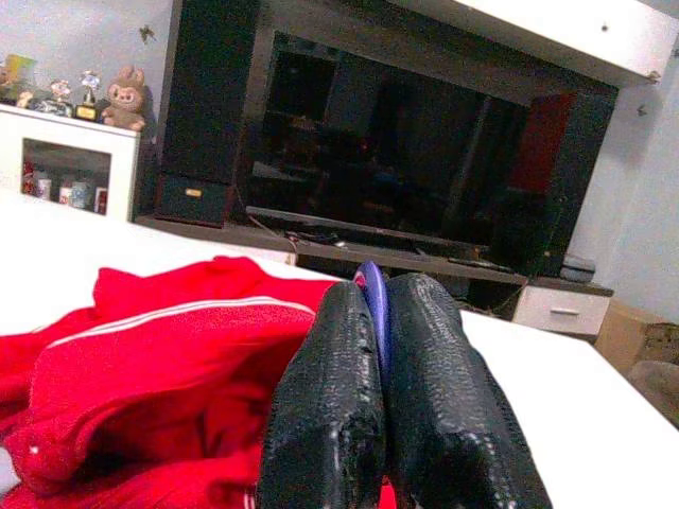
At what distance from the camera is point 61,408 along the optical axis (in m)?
0.179

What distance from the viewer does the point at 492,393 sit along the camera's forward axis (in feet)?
0.207

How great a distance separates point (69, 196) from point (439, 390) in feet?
5.328

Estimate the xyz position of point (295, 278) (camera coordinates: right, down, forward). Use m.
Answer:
(-0.076, 0.048, 0.739)

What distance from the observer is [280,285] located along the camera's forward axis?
2.035ft

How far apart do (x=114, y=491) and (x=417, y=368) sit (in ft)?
0.576

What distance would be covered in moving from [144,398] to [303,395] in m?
0.150

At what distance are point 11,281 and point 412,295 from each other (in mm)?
581

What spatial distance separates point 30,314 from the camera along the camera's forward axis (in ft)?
1.424

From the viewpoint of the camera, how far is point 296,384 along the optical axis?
0.211 ft

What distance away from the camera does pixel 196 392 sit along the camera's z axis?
0.200 meters

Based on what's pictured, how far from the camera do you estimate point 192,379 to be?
0.196 meters

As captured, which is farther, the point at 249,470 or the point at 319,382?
the point at 249,470

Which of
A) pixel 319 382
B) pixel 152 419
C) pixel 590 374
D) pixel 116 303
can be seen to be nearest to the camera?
pixel 319 382

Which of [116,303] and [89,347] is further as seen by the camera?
[116,303]

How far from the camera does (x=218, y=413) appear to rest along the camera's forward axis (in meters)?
0.231

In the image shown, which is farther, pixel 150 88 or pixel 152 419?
pixel 150 88

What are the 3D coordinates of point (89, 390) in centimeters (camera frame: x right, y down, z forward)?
(-10.8, 6.1, 18.4)

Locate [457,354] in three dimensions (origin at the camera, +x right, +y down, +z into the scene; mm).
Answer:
(18, 16, 66)

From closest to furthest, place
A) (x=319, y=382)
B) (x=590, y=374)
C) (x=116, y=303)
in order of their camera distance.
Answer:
(x=319, y=382), (x=116, y=303), (x=590, y=374)

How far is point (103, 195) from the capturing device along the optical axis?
4.658 feet
